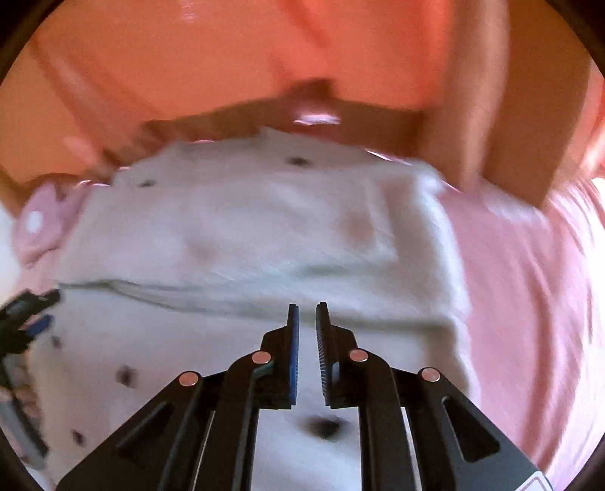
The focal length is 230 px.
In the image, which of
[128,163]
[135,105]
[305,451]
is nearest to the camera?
[305,451]

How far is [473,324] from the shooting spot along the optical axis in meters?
0.14

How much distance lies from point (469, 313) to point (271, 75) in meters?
0.34

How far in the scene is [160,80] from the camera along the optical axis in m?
0.21

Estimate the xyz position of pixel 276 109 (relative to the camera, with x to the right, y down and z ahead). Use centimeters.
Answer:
(-3.8, -21.0, 28.9)

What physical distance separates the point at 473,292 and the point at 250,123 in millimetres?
357

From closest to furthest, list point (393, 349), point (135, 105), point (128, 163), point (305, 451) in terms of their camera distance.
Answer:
point (305, 451)
point (393, 349)
point (135, 105)
point (128, 163)

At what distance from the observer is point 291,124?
0.31 meters

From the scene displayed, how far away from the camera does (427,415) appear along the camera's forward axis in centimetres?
4.8

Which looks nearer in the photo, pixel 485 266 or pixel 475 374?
pixel 475 374

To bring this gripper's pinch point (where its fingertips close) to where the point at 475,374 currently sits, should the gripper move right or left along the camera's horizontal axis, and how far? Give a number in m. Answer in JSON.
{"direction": "right", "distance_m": 0.127}

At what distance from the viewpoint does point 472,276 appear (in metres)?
0.17

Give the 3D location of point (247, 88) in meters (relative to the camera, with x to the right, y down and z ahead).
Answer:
(-0.074, -0.221, 0.248)

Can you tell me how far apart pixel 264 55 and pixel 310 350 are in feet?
1.06

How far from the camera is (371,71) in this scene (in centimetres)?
21.1

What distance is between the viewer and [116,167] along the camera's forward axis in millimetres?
333

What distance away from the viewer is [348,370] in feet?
0.23

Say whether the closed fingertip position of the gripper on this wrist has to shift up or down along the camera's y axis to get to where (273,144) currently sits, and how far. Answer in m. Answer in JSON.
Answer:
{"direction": "up", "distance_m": 0.196}

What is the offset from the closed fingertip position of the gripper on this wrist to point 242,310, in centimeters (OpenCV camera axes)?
(-4.7, 0.5, 3.7)

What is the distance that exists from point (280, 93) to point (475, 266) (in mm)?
315

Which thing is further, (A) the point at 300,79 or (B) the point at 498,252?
(A) the point at 300,79

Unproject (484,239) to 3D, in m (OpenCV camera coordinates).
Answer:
(0.185, -0.016, 0.186)

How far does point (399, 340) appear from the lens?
148mm

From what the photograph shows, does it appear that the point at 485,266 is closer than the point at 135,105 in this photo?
Yes

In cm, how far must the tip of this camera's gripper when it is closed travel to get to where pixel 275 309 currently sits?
4.2

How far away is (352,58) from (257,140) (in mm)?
185

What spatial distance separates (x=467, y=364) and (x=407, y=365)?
5.0cm
